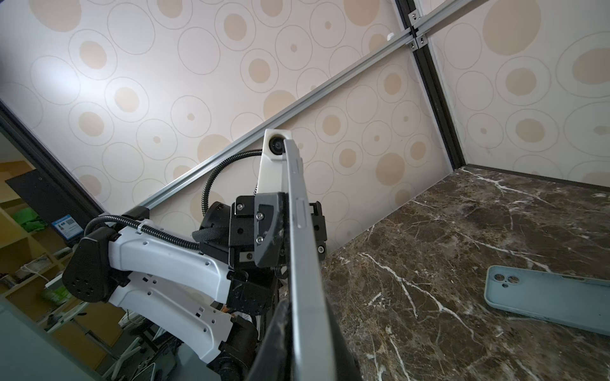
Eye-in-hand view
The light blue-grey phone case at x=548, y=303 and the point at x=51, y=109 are 107.0 cm apart.
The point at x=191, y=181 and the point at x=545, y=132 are 86.8 cm apart.
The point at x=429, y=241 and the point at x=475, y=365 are 25.2 cm apart.
